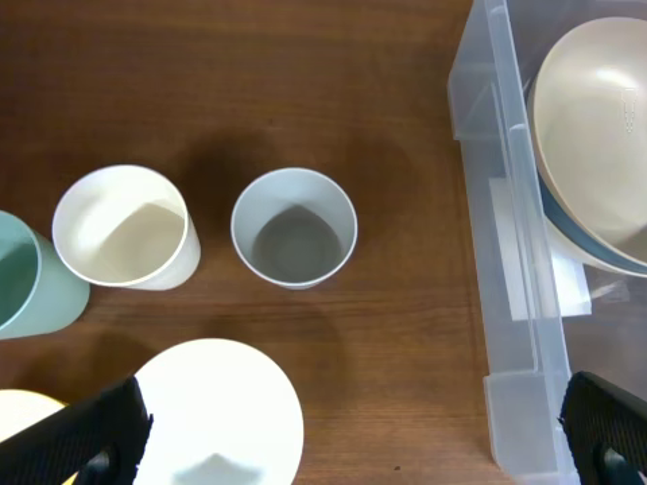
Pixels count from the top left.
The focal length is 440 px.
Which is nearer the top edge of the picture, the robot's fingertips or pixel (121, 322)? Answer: pixel (121, 322)
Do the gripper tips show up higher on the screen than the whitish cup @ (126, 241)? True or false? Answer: false
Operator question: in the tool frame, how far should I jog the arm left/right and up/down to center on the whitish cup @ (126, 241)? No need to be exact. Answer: 17 centimeters to the left and 7 centimeters down
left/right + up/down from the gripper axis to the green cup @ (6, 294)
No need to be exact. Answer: 25 centimeters to the left and 10 centimeters down
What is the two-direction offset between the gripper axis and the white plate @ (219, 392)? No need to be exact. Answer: 10 centimeters to the left and 16 centimeters down
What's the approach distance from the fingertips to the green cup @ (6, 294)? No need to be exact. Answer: 19 centimeters
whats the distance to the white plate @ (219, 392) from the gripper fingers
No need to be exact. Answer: 25 centimeters
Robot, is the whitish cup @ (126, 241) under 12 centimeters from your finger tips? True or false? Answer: false
